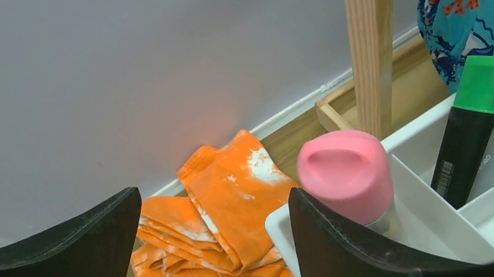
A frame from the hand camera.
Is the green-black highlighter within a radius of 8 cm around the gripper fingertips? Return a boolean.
False
